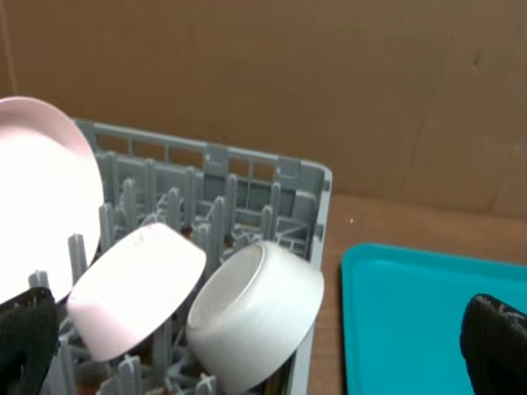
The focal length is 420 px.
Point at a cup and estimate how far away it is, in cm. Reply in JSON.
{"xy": [253, 312], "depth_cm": 28.4}
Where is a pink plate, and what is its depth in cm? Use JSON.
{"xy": [14, 186], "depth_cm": 37.3}
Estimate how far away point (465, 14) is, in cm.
54.6
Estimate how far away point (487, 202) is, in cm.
66.3
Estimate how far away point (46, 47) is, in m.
0.643
